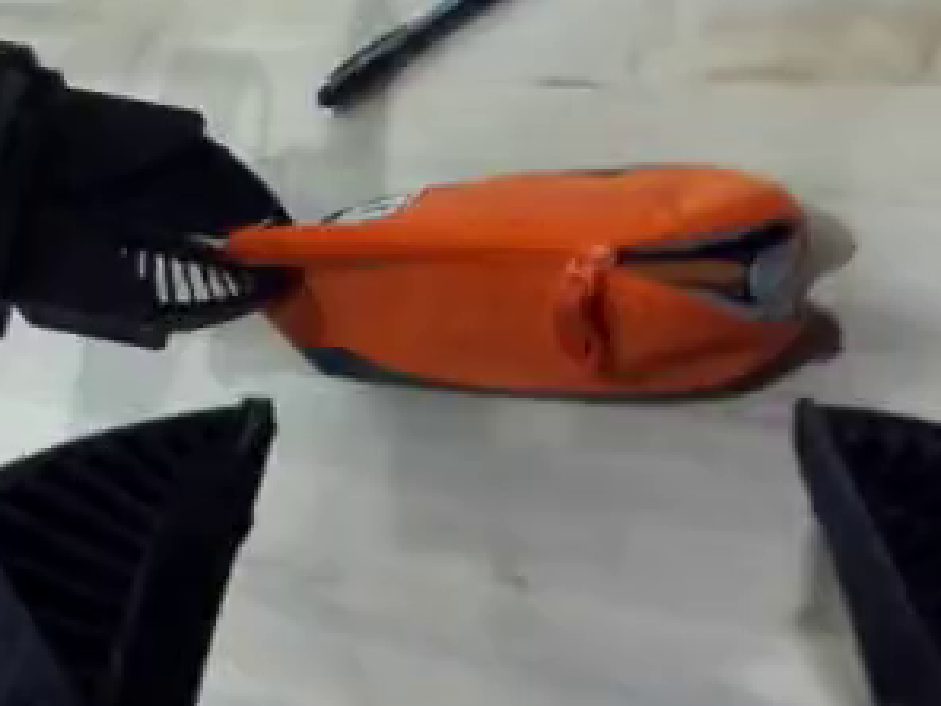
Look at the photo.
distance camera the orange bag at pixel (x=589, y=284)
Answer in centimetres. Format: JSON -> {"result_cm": 37.2}
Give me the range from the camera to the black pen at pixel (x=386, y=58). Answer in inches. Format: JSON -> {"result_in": 21.2}
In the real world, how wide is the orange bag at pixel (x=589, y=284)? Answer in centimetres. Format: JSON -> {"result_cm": 8.0}
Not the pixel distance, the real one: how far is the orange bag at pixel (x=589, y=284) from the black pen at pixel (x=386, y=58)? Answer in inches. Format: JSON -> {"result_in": 8.5}
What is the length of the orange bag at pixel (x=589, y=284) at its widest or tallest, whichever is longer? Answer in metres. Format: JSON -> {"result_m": 0.208}
